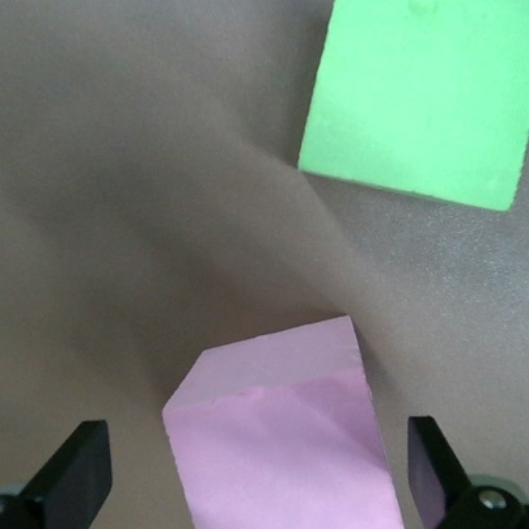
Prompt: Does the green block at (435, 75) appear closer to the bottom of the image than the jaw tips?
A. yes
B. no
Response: B

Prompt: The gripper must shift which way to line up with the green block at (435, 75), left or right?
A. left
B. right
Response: B

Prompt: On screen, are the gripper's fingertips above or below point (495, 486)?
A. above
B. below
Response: A

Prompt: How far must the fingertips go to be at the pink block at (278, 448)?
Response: 2.1 cm

